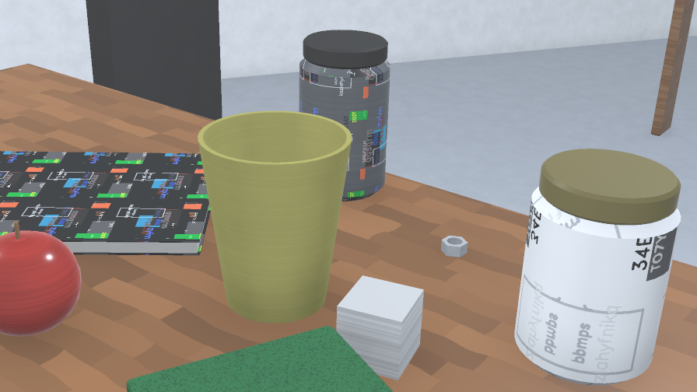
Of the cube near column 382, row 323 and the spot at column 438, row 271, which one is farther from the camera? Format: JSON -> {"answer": "spot at column 438, row 271"}
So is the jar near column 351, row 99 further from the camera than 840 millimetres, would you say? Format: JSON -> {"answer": false}
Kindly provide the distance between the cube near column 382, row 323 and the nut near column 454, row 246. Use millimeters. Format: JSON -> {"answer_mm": 155}
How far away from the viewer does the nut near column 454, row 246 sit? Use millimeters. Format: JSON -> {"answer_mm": 611}
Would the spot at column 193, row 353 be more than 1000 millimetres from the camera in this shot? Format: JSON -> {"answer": false}
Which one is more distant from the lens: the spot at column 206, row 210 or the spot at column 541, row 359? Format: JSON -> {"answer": "spot at column 206, row 210"}
